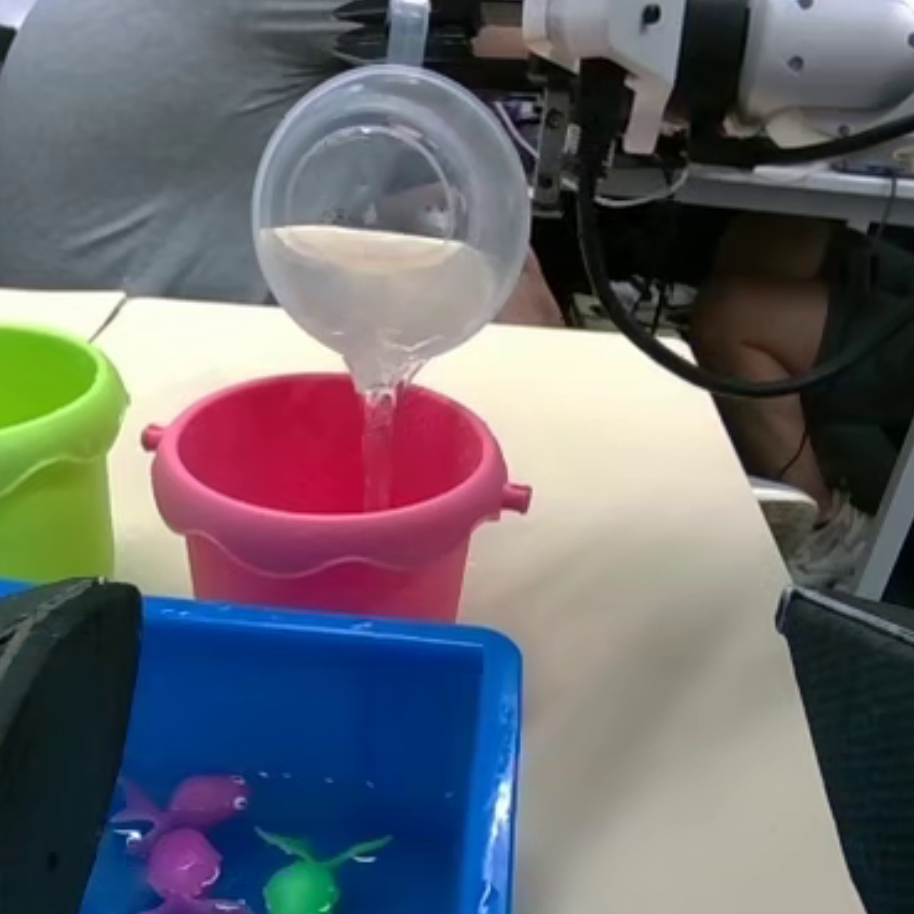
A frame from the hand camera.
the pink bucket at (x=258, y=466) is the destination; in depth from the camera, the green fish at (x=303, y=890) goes farther
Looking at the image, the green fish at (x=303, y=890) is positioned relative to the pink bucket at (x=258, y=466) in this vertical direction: down.
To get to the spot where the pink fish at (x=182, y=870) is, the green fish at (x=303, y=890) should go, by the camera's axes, 3.2 cm to the left, 0.3 cm up and 0.7 cm forward.
